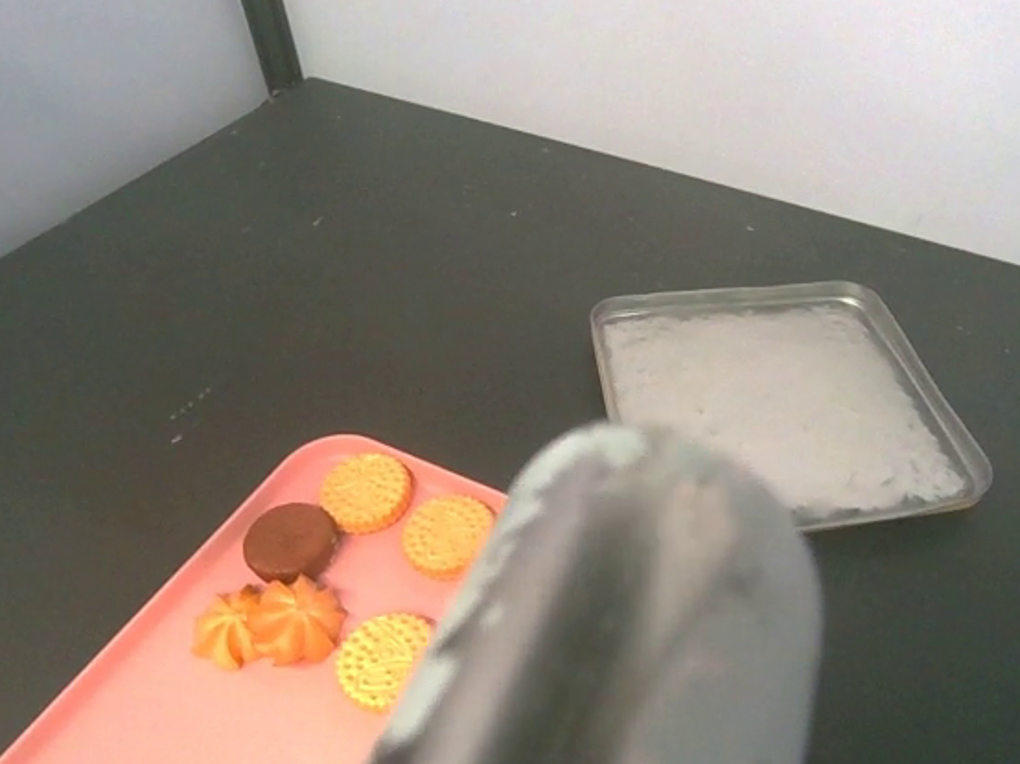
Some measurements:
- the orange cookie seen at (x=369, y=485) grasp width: 1.8 in
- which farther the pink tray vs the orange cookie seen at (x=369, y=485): the orange cookie
